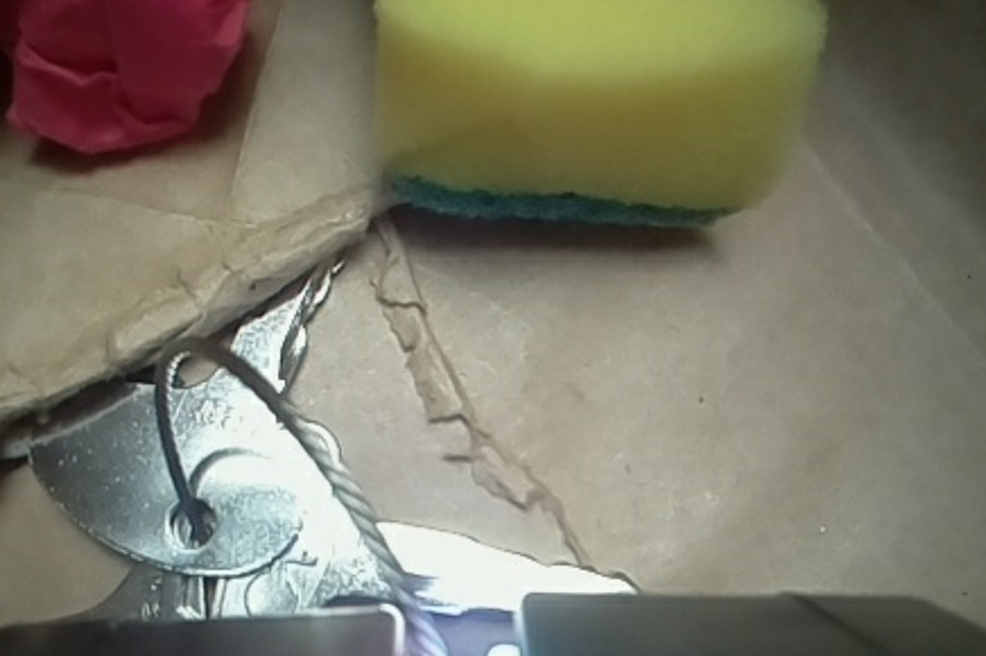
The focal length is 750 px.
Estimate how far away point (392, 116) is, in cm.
7.7
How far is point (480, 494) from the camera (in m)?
0.092
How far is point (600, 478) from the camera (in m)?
0.093
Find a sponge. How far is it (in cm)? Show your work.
Position in the image: (600, 48)
Edges: (378, 33), (822, 33)
Apparent size = 822 - 378 = 444 px
Actual size: about 4.4 cm
Depth = focal length * actual size / apparent size = 750 * 4.4 / 444 = 7.4 cm
